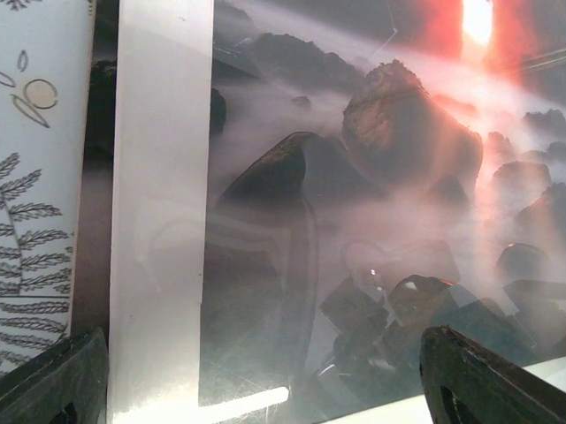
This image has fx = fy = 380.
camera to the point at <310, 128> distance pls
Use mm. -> About 129mm
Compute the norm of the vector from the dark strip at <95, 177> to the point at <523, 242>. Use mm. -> About 194mm
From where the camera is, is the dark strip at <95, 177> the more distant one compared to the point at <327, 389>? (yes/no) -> No
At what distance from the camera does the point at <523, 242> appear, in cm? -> About 19cm
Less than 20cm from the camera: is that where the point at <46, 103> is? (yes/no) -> Yes
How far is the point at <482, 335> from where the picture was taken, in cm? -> About 18cm
